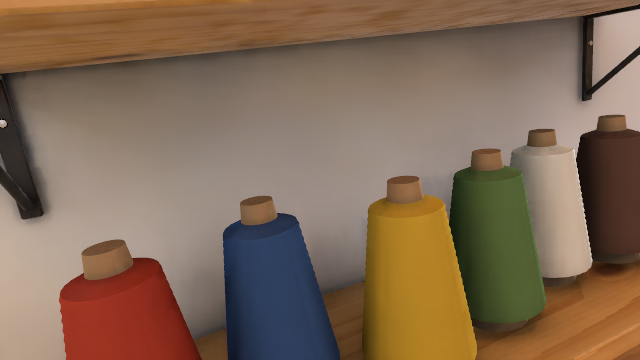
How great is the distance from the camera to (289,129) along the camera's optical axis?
1.408ft

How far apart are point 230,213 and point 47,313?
0.183m

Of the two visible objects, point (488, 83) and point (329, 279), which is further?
point (488, 83)

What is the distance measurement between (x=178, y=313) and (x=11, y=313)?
20.2cm

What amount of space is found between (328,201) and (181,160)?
164mm

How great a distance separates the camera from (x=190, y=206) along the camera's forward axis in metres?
0.402

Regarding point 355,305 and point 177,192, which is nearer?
point 177,192

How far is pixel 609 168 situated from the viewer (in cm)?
43.3

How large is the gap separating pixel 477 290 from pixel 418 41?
0.928ft

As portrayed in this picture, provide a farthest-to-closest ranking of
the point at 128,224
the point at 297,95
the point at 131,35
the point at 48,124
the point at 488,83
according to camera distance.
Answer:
the point at 488,83 → the point at 297,95 → the point at 128,224 → the point at 48,124 → the point at 131,35

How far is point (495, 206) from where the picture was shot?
0.342 meters

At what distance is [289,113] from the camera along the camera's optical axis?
0.426 metres

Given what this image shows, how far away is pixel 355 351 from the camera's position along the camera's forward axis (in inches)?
14.53

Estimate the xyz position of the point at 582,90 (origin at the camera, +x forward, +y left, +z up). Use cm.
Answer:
(59.2, -38.0, 12.9)

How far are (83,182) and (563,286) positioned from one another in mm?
479

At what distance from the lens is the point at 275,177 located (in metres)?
0.432

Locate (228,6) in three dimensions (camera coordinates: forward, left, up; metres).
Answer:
(0.187, 0.042, 0.079)

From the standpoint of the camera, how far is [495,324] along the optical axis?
0.369m

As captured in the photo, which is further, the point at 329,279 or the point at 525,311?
the point at 329,279

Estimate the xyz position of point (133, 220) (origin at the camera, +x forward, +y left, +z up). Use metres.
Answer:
(0.383, 0.175, -0.038)

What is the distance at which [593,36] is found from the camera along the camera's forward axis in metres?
0.588

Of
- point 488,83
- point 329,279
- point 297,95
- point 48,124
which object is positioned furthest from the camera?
point 488,83

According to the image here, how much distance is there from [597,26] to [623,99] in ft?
0.429
